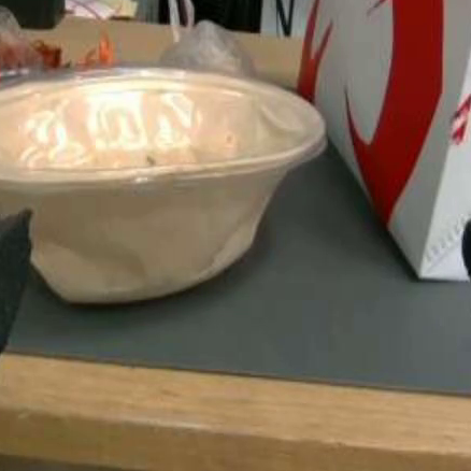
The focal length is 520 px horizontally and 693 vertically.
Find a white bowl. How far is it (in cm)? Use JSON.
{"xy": [79, 150], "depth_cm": 33.0}
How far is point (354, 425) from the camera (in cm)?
23.1
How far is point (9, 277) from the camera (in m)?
0.108
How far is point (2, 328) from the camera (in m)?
0.104
